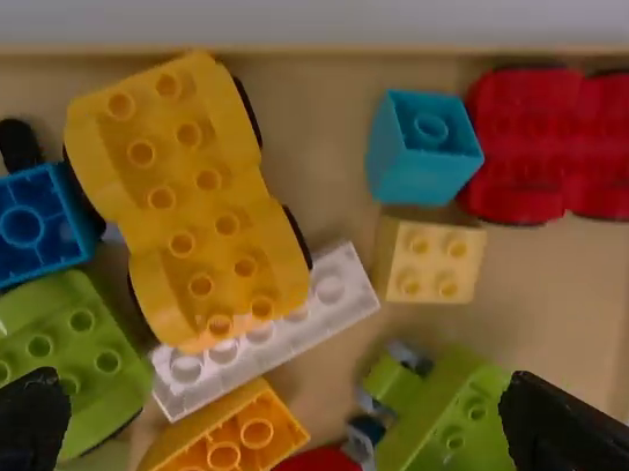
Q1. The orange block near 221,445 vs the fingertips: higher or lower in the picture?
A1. In the picture, the orange block near 221,445 appears lower than the fingertips.

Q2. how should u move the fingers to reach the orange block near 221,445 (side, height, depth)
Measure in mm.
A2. 24 millimeters to the left, 82 millimeters down and 53 millimeters forward from the fingertips.

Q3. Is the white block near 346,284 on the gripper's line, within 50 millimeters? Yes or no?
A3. Yes

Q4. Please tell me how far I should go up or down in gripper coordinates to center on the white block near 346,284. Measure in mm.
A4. The up/down offset of the white block near 346,284 from the tool axis, in the gripper's frame, is 27 millimeters down.

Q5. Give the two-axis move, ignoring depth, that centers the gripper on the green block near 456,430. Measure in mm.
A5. I'd say 78 millimeters to the right and 95 millimeters down.

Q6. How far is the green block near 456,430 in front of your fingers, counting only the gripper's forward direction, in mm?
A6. 71 millimeters along the approach axis.

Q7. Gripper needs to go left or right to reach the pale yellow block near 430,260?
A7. It's right for the pale yellow block near 430,260.

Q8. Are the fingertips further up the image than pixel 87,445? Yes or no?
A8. Yes.

